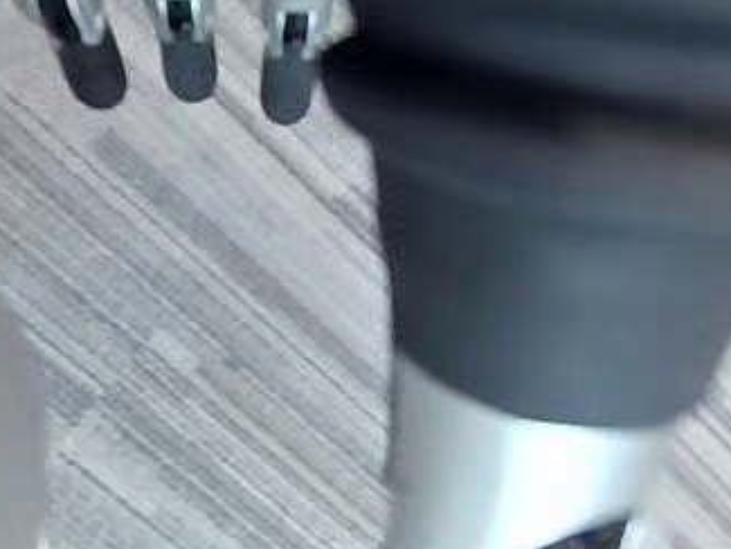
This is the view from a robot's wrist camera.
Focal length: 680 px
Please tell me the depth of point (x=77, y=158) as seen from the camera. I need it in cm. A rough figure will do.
Estimated at 54 centimetres.
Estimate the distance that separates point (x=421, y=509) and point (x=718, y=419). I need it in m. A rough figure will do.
Straight line: 0.91 metres.
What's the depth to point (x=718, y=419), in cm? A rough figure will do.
About 91 centimetres from the camera.
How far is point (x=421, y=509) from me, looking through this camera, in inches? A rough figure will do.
The camera is 4 inches from point (x=421, y=509).
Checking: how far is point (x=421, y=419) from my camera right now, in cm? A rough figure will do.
It's roughly 10 centimetres from the lens.
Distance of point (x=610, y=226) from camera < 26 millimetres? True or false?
false
